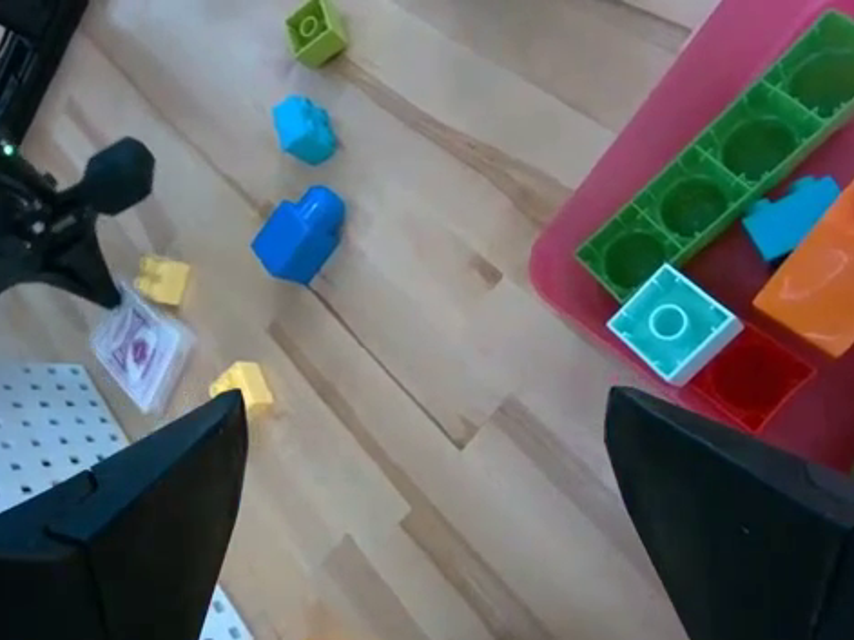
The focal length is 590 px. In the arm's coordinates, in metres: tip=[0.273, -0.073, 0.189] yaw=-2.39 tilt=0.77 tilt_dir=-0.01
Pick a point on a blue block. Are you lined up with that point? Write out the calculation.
Blue block: pixel (778, 223)
Going straight down, the gripper lands at: (654, 414)
Offset right in the picture: about 0.055 m
Offset up in the picture: about 0.072 m
Picture right, in the arm's axes = (cos(yaw), sin(yaw)) = (cos(-2.39), sin(-2.39)) = (-0.731, -0.683)
Picture up, in the arm's axes = (-sin(yaw), cos(yaw)) = (0.683, -0.731)
Move = offset right * picture right + offset up * picture up = 0.055 * (-0.731, -0.683) + 0.072 * (0.683, -0.731) = (0.009, -0.090) m
New position = tip + move = (0.273, -0.073) + (0.009, -0.090) = (0.282, -0.163) m
Distance to move = sqrt(0.009^2 + (-0.090)^2) = 0.090 m
Lined up (within 0.02 m)? 0.090 >= 0.02, so no
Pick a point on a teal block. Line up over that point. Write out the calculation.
Teal block: pixel (673, 325)
Going straight down, the gripper lands at: (654, 414)
Offset right in the picture: about 0.019 m
Offset up in the picture: about 0.032 m
Picture right, in the arm's axes = (cos(yaw), sin(yaw)) = (cos(-2.39), sin(-2.39)) = (-0.731, -0.683)
Picture up, in the arm's axes = (-sin(yaw), cos(yaw)) = (0.683, -0.731)
Move = offset right * picture right + offset up * picture up = 0.019 * (-0.731, -0.683) + 0.032 * (0.683, -0.731) = (0.008, -0.036) m
New position = tip + move = (0.273, -0.073) + (0.008, -0.036) = (0.281, -0.109) m
Distance to move = sqrt(0.008^2 + (-0.036)^2) = 0.037 m
Lined up already (within 0.02 m)? 0.037 >= 0.02, so no
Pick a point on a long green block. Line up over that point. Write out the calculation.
Long green block: pixel (834, 66)
Going straight down, the gripper lands at: (654, 414)
Offset right in the picture: about 0.076 m
Offset up in the picture: about 0.130 m
Picture right, in the arm's axes = (cos(yaw), sin(yaw)) = (cos(-2.39), sin(-2.39)) = (-0.731, -0.683)
Picture up, in the arm's axes = (-sin(yaw), cos(yaw)) = (0.683, -0.731)
Move = offset right * picture right + offset up * picture up = 0.076 * (-0.731, -0.683) + 0.130 * (0.683, -0.731) = (0.033, -0.147) m
New position = tip + move = (0.273, -0.073) + (0.033, -0.147) = (0.306, -0.220) m
Distance to move = sqrt(0.033^2 + (-0.147)^2) = 0.151 m
Lined up already (within 0.02 m)? 0.151 >= 0.02, so no
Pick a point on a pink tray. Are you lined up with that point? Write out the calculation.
Pink tray: pixel (818, 426)
Going straight down, the gripper lands at: (654, 414)
Offset right in the picture: about 0.062 m
Offset up in the picture: about -0.004 m
Picture right, in the arm's axes = (cos(yaw), sin(yaw)) = (cos(-2.39), sin(-2.39)) = (-0.731, -0.683)
Picture up, in the arm's axes = (-sin(yaw), cos(yaw)) = (0.683, -0.731)
Move = offset right * picture right + offset up * picture up = 0.062 * (-0.731, -0.683) + (-0.004) * (0.683, -0.731) = (-0.048, -0.039) m
New position = tip + move = (0.273, -0.073) + (-0.048, -0.039) = (0.225, -0.112) m
Distance to move = sqrt((-0.048)^2 + (-0.039)^2) = 0.062 m
Lined up (within 0.02 m)? 0.062 >= 0.02, so no
